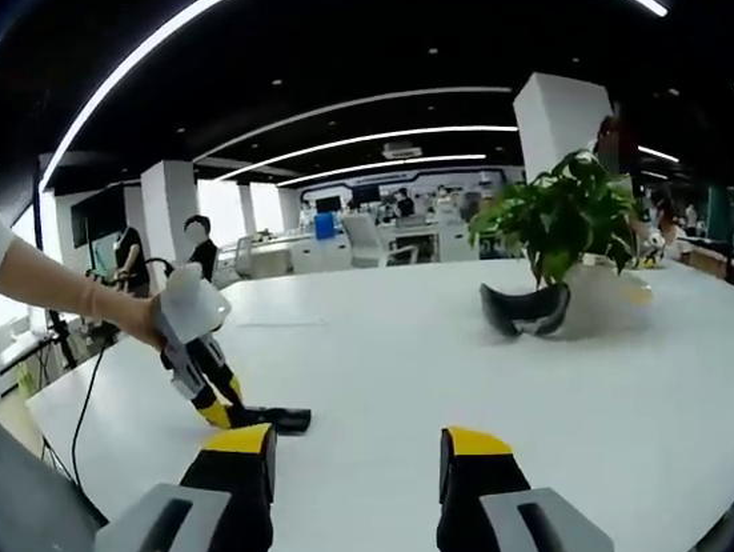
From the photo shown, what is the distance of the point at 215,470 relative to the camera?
0.06 meters

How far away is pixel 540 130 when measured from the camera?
7.747 feet

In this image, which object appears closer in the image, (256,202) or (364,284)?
(364,284)

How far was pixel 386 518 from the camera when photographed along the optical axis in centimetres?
16.4

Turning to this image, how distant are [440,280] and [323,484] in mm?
721

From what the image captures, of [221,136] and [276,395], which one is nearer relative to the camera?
[276,395]

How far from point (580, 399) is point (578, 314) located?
0.19m

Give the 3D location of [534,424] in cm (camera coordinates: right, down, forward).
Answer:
(18.5, 15.7, 23.4)

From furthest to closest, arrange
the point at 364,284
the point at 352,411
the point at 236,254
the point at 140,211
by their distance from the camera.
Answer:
the point at 140,211, the point at 236,254, the point at 364,284, the point at 352,411

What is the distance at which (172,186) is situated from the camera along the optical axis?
128.73 inches

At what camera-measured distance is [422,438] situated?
25.5 cm

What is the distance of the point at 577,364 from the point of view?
1.017ft

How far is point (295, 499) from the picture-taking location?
187mm

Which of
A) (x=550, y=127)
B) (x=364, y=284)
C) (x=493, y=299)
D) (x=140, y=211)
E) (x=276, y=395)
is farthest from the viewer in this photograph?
(x=140, y=211)

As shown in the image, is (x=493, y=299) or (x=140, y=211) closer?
(x=493, y=299)

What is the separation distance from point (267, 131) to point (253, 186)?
135.5cm

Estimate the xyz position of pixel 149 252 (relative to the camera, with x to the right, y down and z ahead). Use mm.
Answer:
(-3465, -438, 3514)

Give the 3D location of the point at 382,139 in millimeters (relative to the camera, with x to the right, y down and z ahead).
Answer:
(293, -2357, 4430)

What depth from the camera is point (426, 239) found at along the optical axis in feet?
9.65

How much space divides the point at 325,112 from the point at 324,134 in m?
0.83

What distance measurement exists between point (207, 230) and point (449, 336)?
2356 mm

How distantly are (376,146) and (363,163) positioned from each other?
1.281 feet

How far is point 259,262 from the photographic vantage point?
10.040 feet
